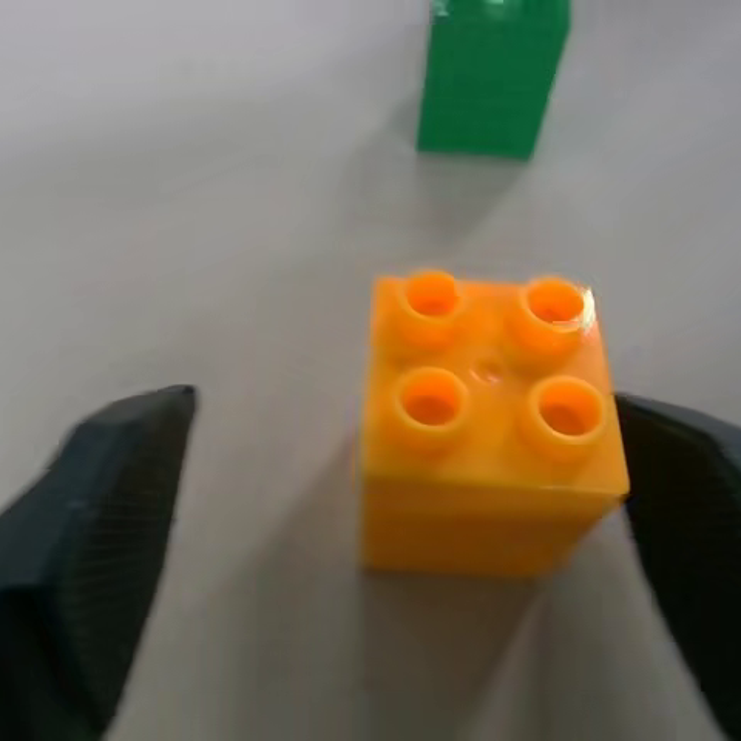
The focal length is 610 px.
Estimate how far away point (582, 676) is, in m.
0.088
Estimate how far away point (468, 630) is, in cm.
9.4
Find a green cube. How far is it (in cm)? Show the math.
Location: (491, 77)
Endpoints: (426, 67), (553, 82)
Apparent size = sqrt((553 - 426)^2 + (82 - 67)^2) = 128 px
Physical size: about 3.0 cm
Depth = focal length * physical size / apparent size = 610 * 3.0 / 128 = 14.3 cm
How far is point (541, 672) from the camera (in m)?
0.090
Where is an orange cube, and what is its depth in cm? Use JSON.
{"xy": [494, 425], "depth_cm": 7.8}
